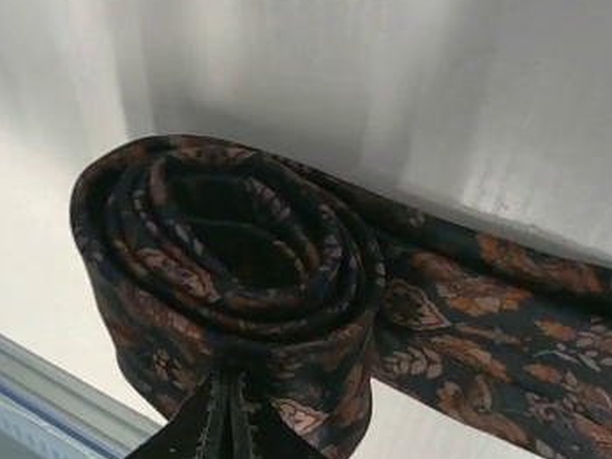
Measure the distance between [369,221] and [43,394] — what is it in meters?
0.282

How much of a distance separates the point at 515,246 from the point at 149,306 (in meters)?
0.081

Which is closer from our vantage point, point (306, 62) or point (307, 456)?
point (307, 456)

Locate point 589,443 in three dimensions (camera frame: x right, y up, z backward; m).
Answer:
(0.069, -0.053, -0.179)

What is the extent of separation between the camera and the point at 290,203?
16.7 cm

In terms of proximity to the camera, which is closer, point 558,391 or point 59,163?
point 558,391

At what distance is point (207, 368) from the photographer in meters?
0.150

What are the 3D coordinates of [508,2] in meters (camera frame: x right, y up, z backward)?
(0.035, 0.040, -0.133)

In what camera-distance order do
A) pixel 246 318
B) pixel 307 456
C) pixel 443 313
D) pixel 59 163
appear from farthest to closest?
1. pixel 59 163
2. pixel 443 313
3. pixel 246 318
4. pixel 307 456

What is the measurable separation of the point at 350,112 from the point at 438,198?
0.093 ft

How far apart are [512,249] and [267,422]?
0.250 feet

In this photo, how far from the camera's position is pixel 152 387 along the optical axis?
165 mm

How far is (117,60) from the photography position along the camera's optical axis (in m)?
0.192

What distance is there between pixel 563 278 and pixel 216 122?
0.093 meters

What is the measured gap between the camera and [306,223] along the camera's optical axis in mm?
166

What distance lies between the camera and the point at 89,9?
0.611 feet

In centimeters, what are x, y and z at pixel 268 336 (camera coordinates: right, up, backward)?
(-0.8, -2.2, -14.5)

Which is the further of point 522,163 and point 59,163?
point 59,163

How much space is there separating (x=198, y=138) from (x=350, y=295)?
5.8 centimetres

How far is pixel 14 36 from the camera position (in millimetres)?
207

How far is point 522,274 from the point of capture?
0.531ft

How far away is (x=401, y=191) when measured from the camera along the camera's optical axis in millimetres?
172

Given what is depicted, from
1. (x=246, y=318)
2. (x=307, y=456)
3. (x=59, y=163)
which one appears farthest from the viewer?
(x=59, y=163)
